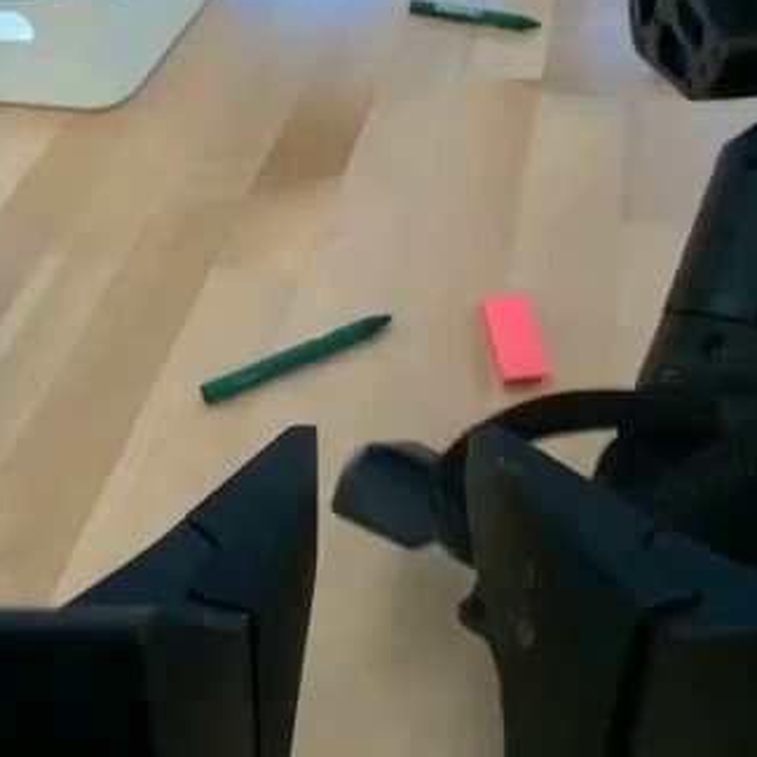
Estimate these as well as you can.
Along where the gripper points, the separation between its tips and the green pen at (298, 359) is twenty-one centimetres.
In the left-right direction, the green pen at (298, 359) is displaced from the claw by two centimetres left.
